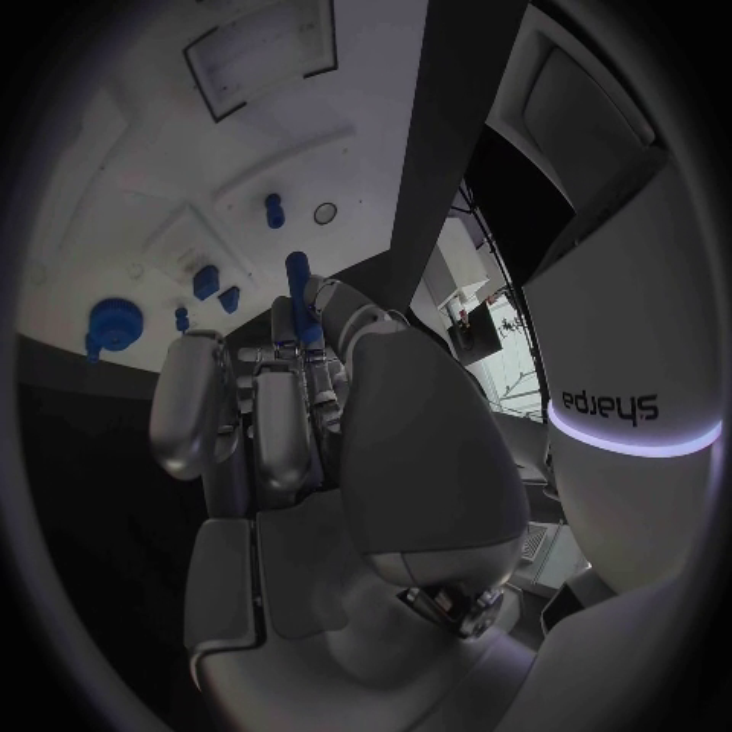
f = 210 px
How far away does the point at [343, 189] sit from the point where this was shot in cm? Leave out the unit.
15.5
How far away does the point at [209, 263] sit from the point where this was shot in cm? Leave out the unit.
14.5
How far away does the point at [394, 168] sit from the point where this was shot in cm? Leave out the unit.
15.7
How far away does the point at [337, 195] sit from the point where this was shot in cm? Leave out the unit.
15.8
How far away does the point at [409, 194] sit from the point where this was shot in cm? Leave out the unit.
19.6
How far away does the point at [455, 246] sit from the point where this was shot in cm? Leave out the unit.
150.2
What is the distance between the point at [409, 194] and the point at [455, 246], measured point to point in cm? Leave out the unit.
162.8
